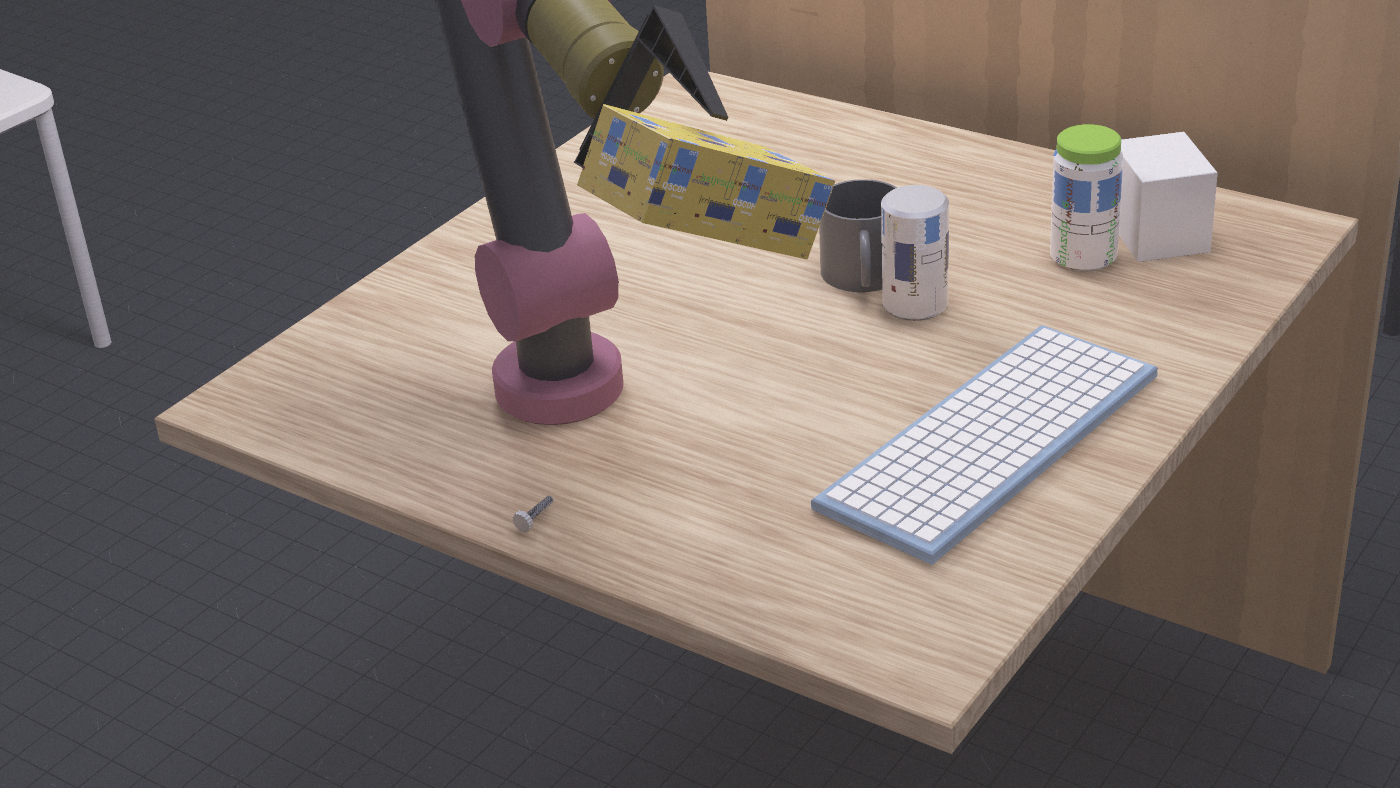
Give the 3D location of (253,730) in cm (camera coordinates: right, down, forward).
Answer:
(-57.0, 43.0, 263.8)

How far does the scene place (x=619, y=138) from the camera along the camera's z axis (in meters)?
1.506

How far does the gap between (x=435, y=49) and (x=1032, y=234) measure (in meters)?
2.458

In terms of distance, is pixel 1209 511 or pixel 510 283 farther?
pixel 1209 511

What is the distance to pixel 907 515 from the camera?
176.9 centimetres

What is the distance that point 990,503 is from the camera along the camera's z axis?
5.835 feet

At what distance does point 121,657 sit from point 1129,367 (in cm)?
149.7

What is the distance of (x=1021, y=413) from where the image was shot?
188.4cm

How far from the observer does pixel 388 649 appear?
9.041ft

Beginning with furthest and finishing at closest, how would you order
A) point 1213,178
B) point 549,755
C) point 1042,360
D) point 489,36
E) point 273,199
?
point 273,199, point 549,755, point 1213,178, point 1042,360, point 489,36

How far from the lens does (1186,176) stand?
2.083m

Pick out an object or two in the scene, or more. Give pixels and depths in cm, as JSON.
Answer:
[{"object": "can", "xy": [915, 252], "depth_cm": 201.3}, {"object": "jar", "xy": [1086, 197], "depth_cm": 206.7}]

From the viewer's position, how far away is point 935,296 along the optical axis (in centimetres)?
204.6

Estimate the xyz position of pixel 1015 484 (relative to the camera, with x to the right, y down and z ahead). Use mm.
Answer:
(275, 79, 1801)

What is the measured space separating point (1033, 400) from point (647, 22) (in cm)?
54.0

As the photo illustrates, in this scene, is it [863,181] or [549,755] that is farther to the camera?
[549,755]

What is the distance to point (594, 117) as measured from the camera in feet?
5.439

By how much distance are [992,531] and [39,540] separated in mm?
1738
